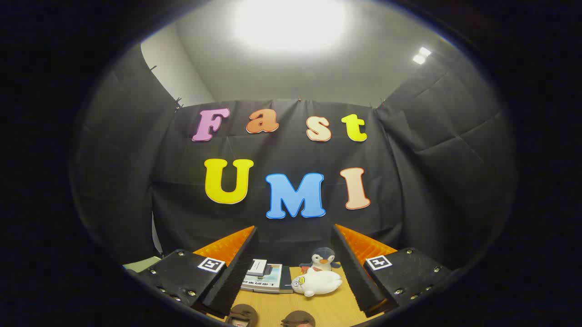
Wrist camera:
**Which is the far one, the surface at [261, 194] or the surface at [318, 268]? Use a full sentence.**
Seen from the camera, of the surface at [261, 194] and the surface at [318, 268] the further one is the surface at [261, 194].

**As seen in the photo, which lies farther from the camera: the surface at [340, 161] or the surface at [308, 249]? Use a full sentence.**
Looking at the surface at [340, 161] and the surface at [308, 249], the one further back is the surface at [340, 161].

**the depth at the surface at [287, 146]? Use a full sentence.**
The camera is separated from the surface at [287, 146] by 96.2 cm.

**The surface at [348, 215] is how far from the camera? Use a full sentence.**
The surface at [348, 215] sits 82.7 cm from the camera.

